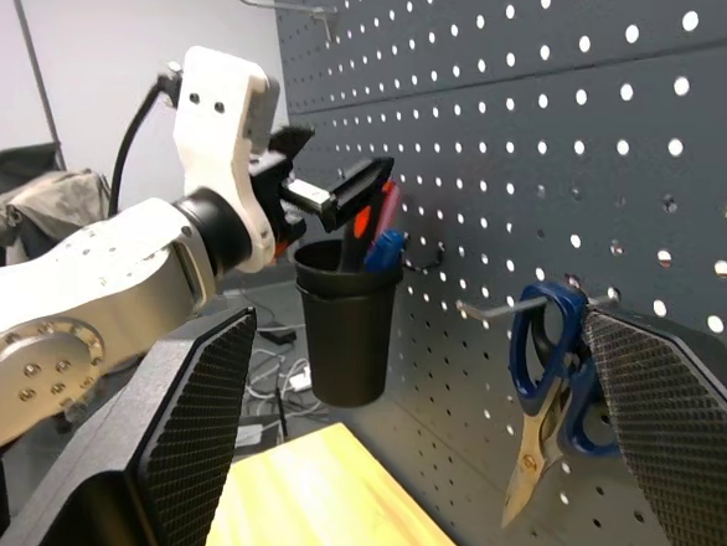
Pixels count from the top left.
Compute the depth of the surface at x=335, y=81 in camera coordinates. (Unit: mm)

Approximately 452 millimetres.

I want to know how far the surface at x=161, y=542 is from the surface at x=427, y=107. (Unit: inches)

The distance is about 12.4 inches.

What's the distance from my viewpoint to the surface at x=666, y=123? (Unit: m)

Maybe 0.189 metres.

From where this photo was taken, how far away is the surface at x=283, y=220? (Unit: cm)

Roughly 28.7 centimetres.

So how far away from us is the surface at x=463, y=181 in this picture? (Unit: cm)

Maybe 31.2 centimetres.

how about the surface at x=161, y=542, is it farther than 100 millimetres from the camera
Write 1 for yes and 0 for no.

0

